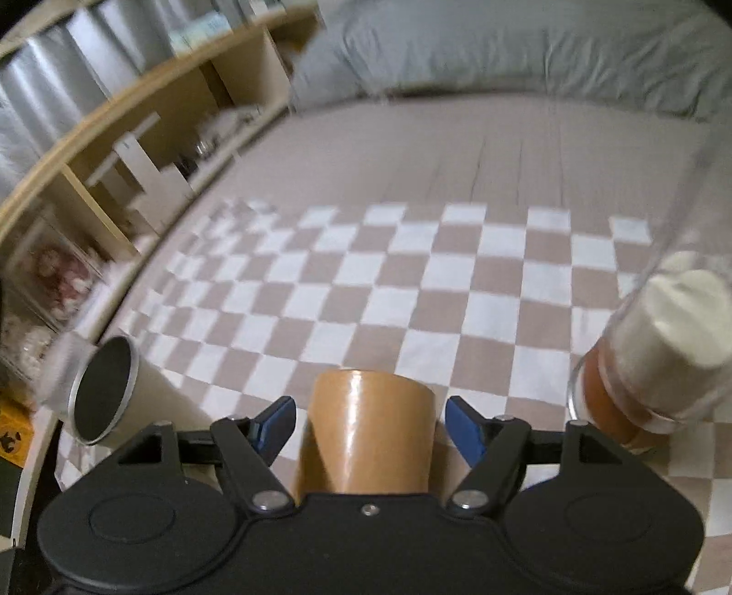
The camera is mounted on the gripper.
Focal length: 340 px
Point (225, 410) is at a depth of 266 mm.
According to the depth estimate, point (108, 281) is 533 mm from the camera.
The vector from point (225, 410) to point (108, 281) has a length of 513 mm.
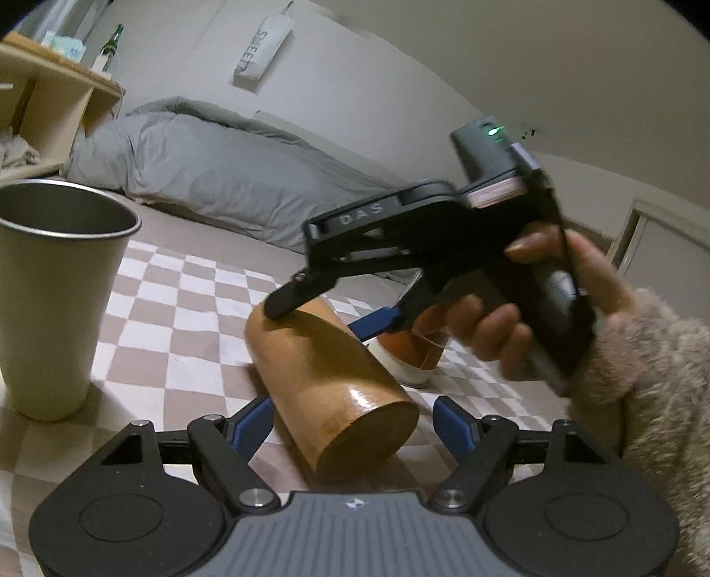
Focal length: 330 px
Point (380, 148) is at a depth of 1372 mm.
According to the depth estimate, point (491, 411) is 373 mm from the camera.
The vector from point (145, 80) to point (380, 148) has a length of 1083 mm.
